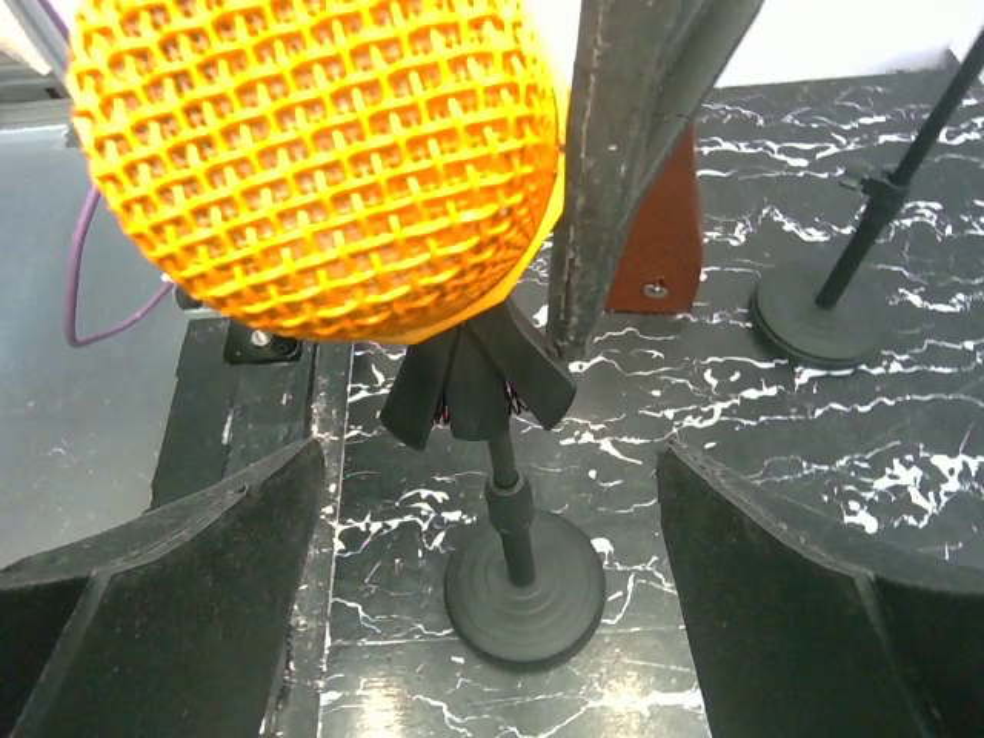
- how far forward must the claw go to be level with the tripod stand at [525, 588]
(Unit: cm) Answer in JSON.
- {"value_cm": 7.7}
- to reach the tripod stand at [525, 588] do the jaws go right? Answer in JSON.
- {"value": true}
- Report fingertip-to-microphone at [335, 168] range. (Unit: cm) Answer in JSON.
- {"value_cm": 9.6}
